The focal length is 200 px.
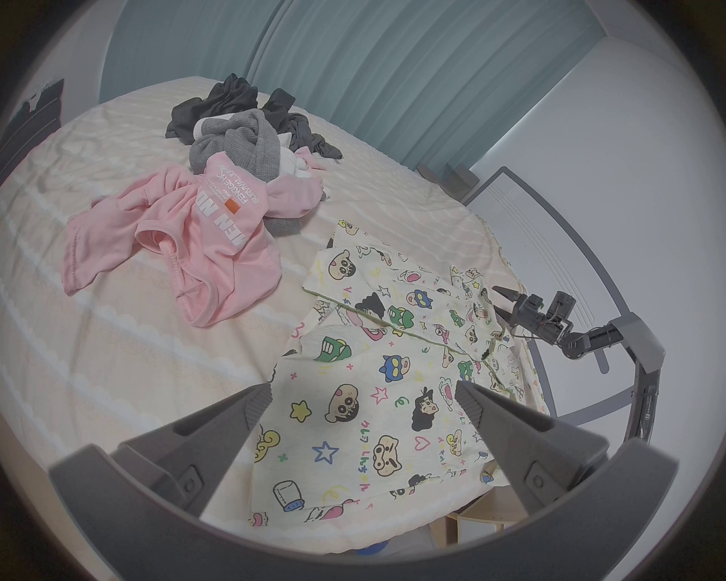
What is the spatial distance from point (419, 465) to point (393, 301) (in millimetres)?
252

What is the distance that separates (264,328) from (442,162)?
5.829 feet

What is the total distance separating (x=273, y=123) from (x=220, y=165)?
0.23 meters

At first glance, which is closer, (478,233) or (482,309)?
(482,309)

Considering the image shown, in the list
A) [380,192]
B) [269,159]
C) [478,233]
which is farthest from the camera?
[478,233]

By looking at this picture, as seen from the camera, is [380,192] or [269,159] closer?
[269,159]

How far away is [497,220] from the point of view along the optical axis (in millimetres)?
1004

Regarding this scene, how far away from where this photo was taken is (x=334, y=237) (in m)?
0.34

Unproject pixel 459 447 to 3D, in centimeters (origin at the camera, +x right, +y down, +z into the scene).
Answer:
(15.8, 25.4, 24.2)

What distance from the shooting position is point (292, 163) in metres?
0.29

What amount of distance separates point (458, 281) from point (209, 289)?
1.755 feet

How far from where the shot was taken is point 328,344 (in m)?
0.20

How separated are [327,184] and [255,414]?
488 millimetres

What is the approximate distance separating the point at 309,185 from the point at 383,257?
0.611ft

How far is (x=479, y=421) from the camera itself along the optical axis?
2.56 inches

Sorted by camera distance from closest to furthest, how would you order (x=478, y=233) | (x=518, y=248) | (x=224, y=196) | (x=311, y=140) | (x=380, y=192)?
(x=224, y=196) < (x=311, y=140) < (x=380, y=192) < (x=478, y=233) < (x=518, y=248)

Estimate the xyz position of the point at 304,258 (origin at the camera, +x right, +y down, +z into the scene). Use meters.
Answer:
(-0.085, -0.048, 0.285)

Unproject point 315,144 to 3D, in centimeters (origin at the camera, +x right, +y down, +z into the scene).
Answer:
(-13.5, -43.0, 48.8)

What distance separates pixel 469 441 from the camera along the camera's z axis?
0.846ft

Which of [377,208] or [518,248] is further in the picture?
[518,248]

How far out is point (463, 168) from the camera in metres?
1.31

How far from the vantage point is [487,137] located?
112.4 cm

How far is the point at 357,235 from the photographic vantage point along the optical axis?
0.38 m
